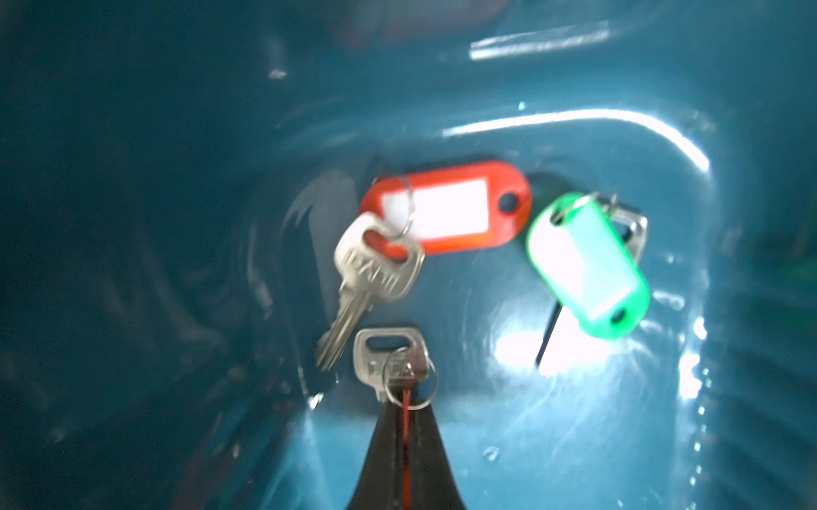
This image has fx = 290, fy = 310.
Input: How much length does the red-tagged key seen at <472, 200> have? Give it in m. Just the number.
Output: 0.041
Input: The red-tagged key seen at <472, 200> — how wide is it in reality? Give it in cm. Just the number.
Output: 2.2
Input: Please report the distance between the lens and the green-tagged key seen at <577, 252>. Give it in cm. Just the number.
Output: 7.9
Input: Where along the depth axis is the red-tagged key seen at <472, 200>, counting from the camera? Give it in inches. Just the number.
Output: 3.2
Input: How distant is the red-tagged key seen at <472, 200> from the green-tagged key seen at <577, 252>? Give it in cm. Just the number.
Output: 3.2
